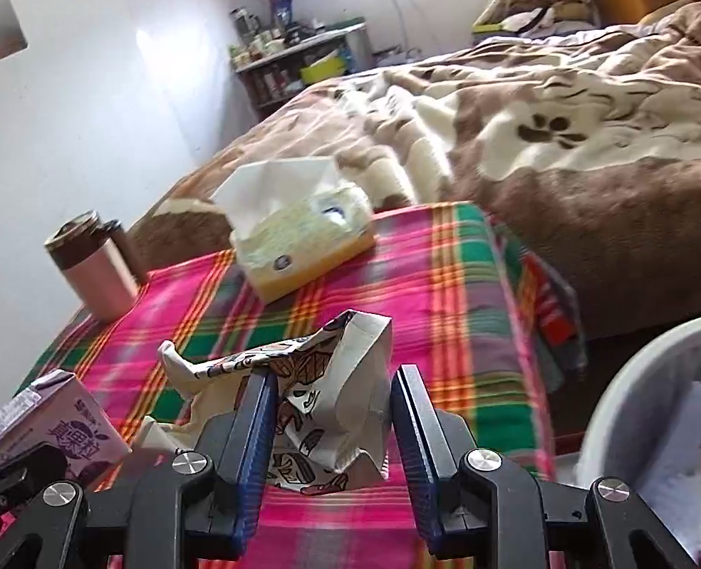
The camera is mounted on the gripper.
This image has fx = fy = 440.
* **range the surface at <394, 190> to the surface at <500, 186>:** 16.2 centimetres.
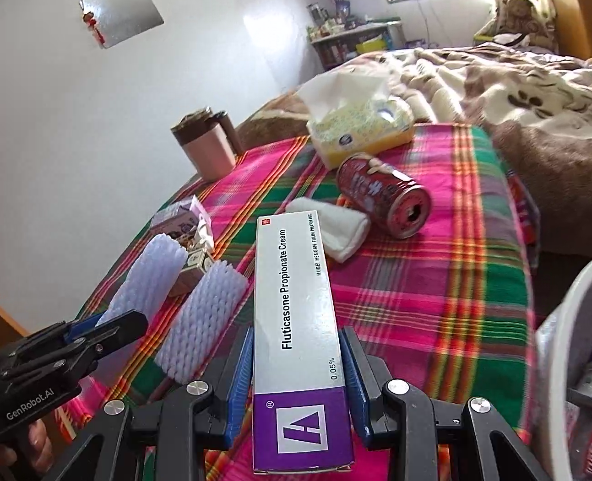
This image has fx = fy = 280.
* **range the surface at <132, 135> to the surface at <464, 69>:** 138.2 centimetres.
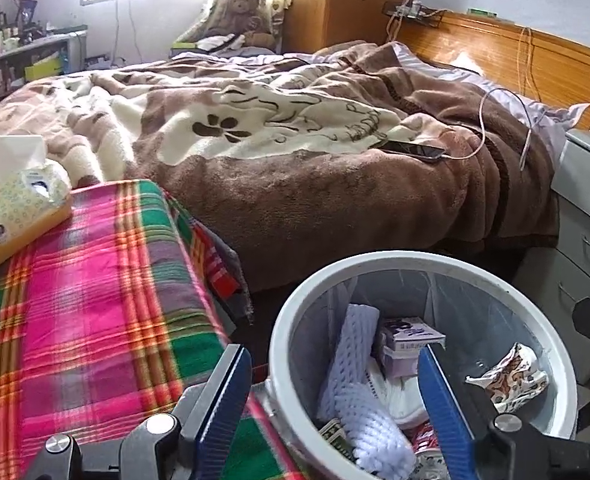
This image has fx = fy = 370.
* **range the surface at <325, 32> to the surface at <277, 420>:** 206.1 centimetres.
